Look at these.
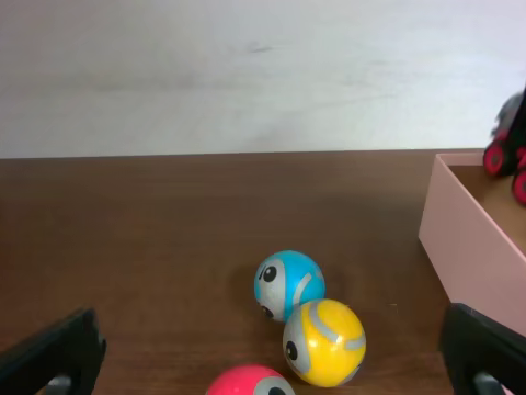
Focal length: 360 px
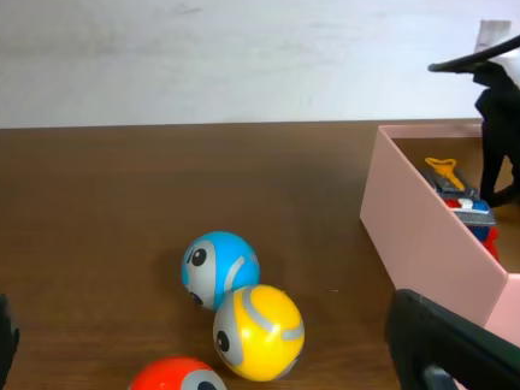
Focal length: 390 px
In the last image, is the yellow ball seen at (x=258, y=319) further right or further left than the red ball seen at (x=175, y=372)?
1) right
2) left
1
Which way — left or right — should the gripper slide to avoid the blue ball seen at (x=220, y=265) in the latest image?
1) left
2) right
1
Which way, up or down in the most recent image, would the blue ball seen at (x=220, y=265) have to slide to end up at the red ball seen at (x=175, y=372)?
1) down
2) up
1
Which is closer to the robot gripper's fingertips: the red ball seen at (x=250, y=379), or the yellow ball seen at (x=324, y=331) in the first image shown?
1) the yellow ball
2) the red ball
2
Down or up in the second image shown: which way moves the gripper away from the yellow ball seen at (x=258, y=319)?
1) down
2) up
2
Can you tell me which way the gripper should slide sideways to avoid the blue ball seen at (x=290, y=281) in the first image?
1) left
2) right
1
